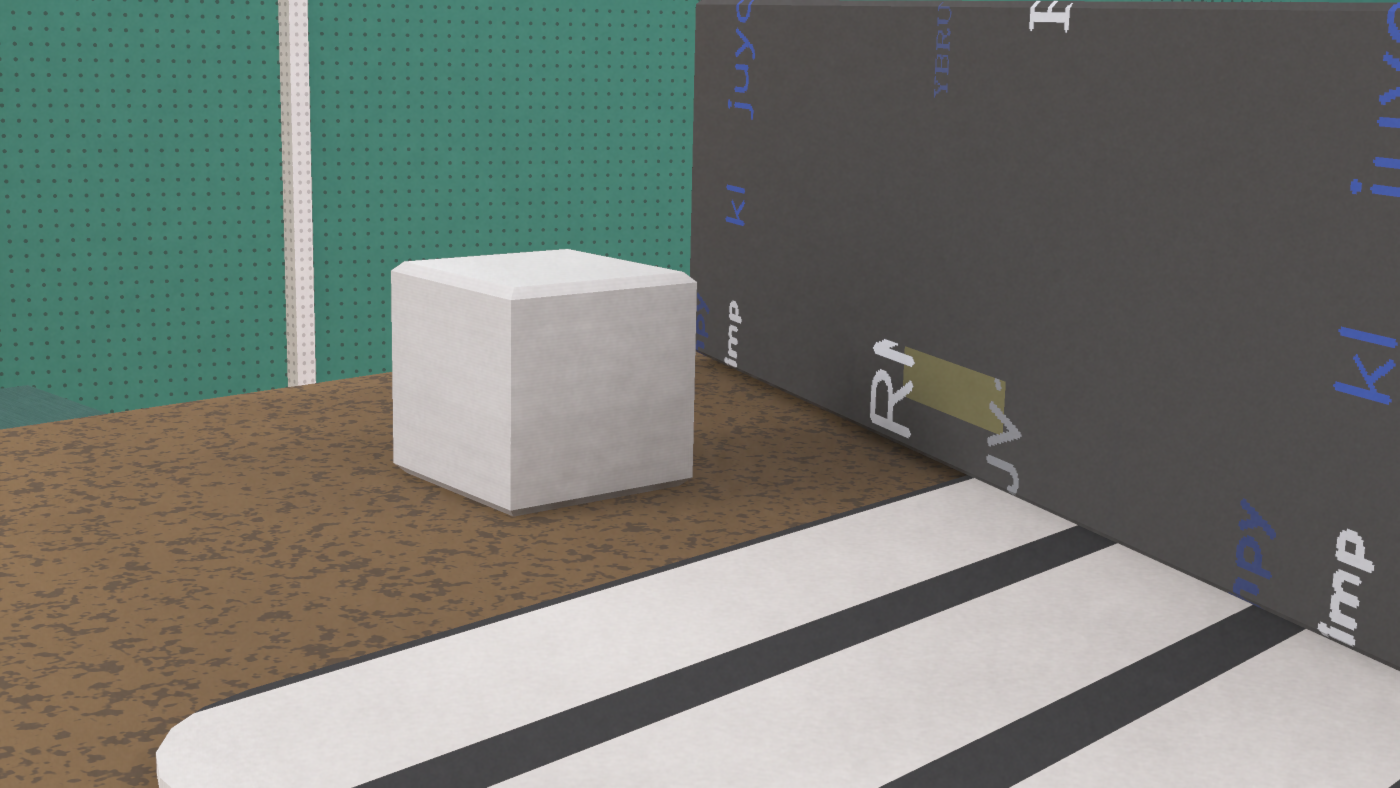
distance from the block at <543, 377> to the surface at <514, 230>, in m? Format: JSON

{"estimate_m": 2.972}

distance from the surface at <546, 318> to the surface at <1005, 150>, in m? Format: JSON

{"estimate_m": 0.061}

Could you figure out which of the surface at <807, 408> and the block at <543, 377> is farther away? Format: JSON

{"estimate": "surface at <807, 408>"}

